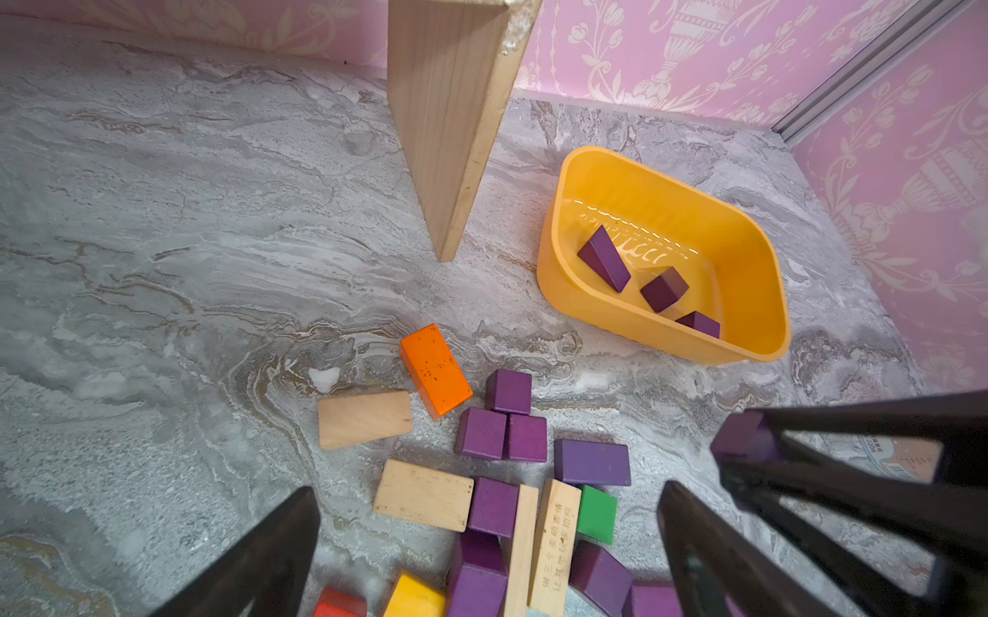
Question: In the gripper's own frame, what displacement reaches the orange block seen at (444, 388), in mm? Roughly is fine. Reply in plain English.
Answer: The TCP reaches the orange block seen at (444, 388) after a tool-frame translation of 33 mm to the left, 77 mm down and 135 mm forward.

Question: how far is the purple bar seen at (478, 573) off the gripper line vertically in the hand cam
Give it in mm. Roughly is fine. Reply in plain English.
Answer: Jog 141 mm down.

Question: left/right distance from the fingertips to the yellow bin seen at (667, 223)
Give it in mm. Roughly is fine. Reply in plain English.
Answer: 202 mm to the right to line up with the yellow bin seen at (667, 223).

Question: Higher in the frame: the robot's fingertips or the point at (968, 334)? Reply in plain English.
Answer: The point at (968, 334) is higher in the frame.

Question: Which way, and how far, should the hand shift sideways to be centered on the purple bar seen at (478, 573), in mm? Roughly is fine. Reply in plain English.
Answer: I'd say 7 mm to the left.

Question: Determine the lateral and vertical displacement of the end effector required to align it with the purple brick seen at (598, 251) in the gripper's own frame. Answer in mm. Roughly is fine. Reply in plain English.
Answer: The in-plane displacement from the gripper axis to the purple brick seen at (598, 251) amounts to 110 mm to the right and 27 mm down.

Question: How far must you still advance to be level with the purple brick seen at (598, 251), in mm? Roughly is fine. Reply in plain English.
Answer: About 272 mm, forward only.

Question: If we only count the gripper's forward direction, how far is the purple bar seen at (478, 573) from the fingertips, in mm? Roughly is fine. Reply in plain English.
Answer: Around 55 mm to go.

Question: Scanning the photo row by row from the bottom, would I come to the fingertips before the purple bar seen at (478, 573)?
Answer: No.

